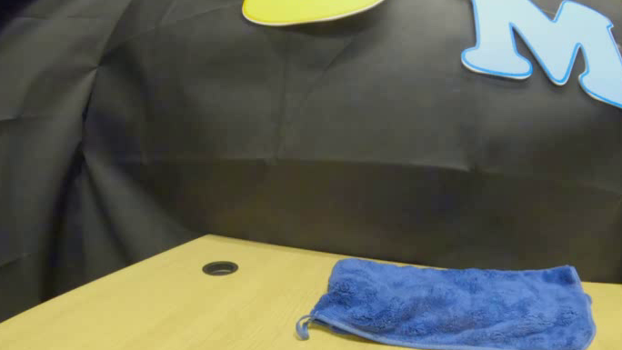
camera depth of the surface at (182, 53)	586 millimeters.
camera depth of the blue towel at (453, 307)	271 millimeters.
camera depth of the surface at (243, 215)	594 millimeters.
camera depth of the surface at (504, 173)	415 millimeters.
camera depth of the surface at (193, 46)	580 millimeters.
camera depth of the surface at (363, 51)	486 millimeters.
